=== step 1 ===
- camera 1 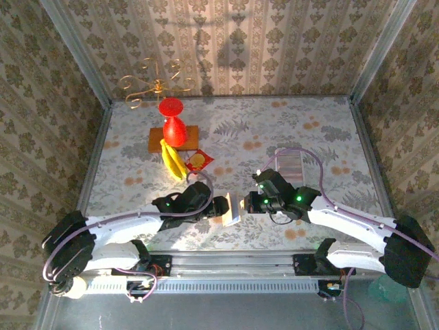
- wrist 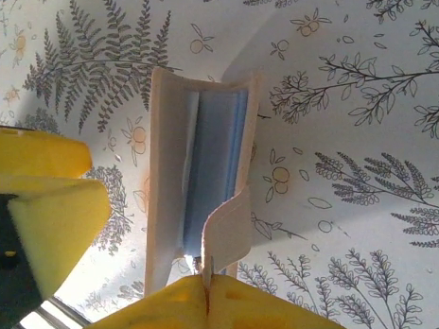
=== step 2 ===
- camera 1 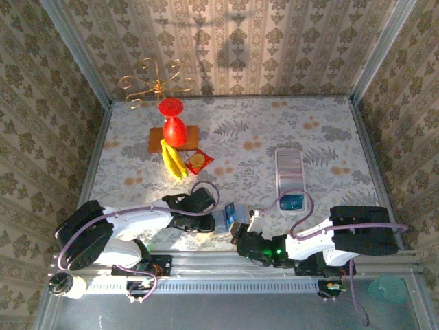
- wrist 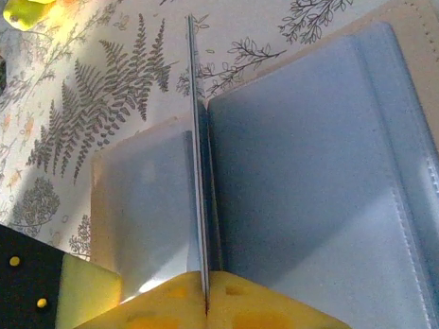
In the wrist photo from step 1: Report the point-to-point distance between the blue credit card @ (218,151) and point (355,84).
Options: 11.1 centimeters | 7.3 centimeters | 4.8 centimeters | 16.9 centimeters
7.3 centimeters
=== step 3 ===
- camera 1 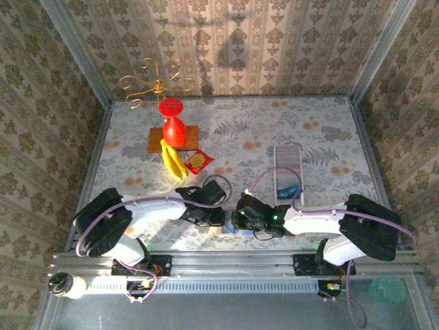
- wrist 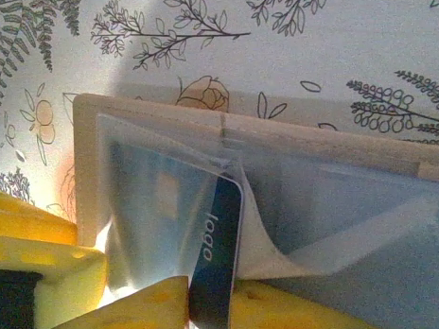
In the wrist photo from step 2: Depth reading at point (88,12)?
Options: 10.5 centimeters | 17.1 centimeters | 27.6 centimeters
27.6 centimeters
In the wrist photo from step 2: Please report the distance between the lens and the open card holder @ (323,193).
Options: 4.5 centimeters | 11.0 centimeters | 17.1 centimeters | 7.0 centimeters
11.0 centimeters
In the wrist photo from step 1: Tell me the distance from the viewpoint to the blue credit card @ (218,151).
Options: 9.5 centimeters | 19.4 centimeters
19.4 centimeters
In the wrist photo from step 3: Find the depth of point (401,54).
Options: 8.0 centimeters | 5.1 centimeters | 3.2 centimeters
8.0 centimeters
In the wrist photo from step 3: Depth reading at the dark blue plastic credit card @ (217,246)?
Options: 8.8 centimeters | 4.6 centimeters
8.8 centimeters
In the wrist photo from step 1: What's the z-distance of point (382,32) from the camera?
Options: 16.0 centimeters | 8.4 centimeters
16.0 centimeters
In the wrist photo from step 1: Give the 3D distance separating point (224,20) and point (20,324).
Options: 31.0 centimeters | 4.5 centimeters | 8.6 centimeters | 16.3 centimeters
31.0 centimeters
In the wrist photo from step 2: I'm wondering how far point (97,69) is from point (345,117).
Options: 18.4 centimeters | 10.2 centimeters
18.4 centimeters
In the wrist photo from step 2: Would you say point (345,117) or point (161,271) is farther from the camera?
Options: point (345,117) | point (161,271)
point (161,271)
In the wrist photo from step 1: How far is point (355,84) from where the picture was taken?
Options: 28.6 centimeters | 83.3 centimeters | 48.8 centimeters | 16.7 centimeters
16.7 centimeters
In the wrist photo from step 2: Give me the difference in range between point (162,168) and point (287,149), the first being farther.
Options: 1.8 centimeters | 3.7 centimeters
3.7 centimeters
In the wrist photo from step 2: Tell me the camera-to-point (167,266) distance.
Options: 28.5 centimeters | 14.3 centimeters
14.3 centimeters
